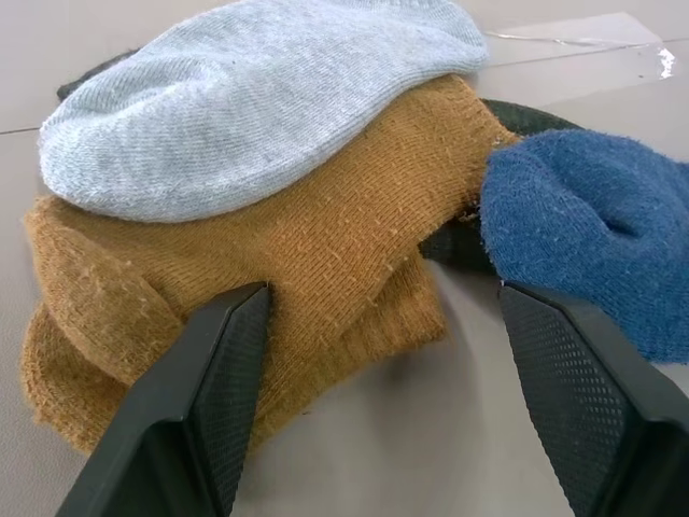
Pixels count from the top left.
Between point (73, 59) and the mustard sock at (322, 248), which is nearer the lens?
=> the mustard sock at (322, 248)
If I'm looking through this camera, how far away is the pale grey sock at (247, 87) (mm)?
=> 119 mm
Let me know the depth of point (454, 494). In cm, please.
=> 9.2 cm
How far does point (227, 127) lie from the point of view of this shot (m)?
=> 0.112 m
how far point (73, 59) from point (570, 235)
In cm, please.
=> 17.7 cm
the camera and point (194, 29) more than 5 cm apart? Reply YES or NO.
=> YES
